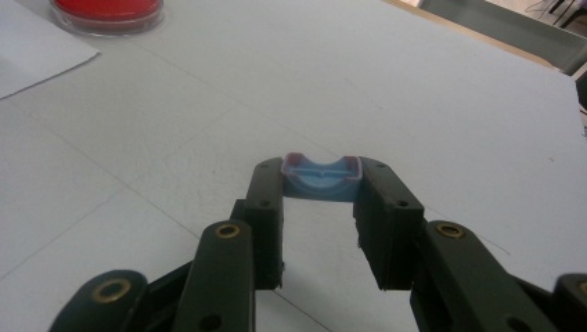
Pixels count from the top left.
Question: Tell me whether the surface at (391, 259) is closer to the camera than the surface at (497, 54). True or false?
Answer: True.

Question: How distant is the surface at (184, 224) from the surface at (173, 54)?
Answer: 14.6 centimeters.

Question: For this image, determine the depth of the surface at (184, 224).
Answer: 14.2 centimeters.

